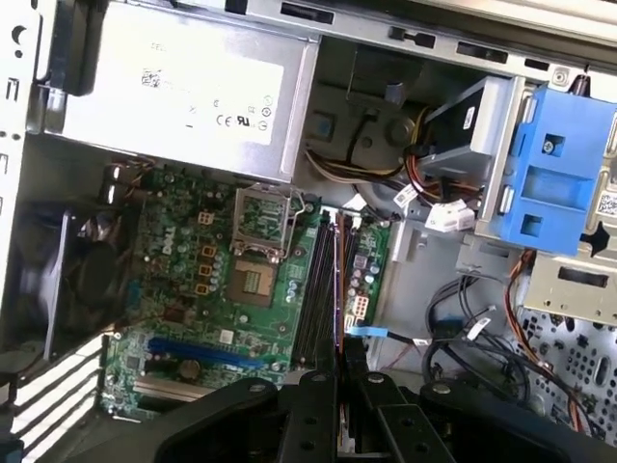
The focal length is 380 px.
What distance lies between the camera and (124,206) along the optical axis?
0.280 m

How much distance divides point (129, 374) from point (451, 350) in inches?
12.40

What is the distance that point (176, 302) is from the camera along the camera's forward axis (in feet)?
1.189

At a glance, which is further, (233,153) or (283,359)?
(283,359)

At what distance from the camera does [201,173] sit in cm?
35.9

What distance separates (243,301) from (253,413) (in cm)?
26.6

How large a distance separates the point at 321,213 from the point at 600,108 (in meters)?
0.211

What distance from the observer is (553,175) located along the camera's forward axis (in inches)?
8.03

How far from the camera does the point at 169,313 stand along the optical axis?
1.193 ft

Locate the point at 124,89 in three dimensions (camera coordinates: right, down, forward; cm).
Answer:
(-10.0, -7.9, 20.4)

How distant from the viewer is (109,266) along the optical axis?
0.276 metres

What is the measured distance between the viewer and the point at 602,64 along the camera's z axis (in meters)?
0.194

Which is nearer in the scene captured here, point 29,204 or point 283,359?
point 29,204

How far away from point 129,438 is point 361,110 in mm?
328

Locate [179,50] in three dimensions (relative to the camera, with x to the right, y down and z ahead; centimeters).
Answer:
(-6.9, -9.9, 20.3)

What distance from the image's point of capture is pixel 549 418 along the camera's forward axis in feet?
1.024

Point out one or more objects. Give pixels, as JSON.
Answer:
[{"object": "ram", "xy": [337, 290]}]

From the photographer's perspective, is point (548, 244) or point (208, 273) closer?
point (548, 244)
